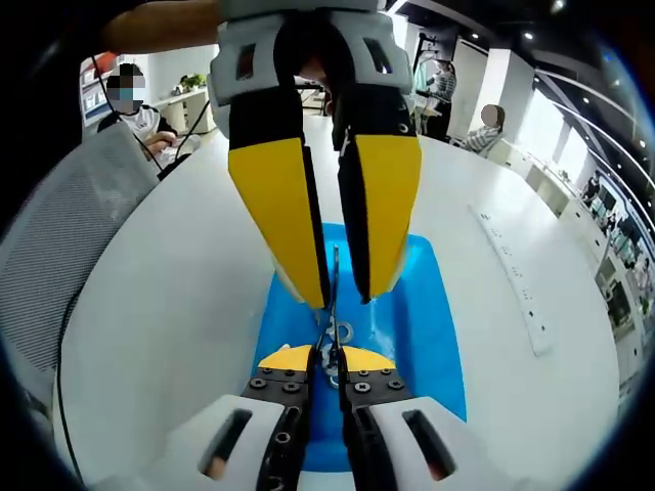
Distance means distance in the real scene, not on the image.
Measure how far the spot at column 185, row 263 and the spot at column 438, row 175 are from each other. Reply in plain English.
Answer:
That's roughly 48 cm.
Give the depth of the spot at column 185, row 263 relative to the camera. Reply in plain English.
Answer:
Around 19 cm.
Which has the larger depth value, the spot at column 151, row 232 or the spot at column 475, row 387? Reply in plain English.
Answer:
The spot at column 151, row 232 lies farther out.
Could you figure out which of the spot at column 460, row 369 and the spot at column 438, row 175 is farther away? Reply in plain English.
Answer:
The more distant is the spot at column 438, row 175.
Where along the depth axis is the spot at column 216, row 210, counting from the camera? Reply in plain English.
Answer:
Roughly 25 cm from the viewpoint.
